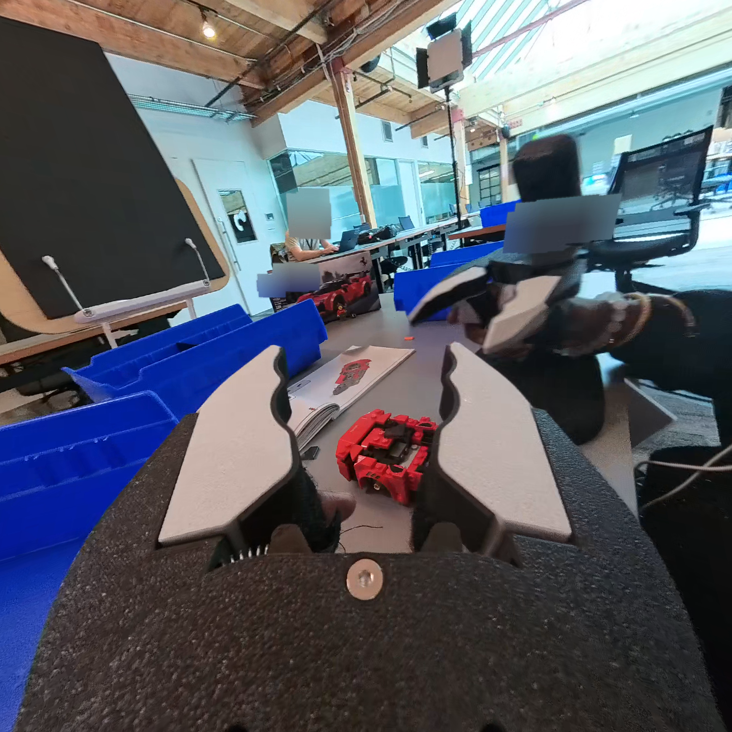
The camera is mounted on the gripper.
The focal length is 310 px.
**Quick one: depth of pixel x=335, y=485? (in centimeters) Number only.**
24.8

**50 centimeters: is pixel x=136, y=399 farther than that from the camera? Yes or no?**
No.

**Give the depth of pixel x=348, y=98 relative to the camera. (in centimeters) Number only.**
411.7

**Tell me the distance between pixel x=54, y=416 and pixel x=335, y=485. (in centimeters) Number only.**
20.7

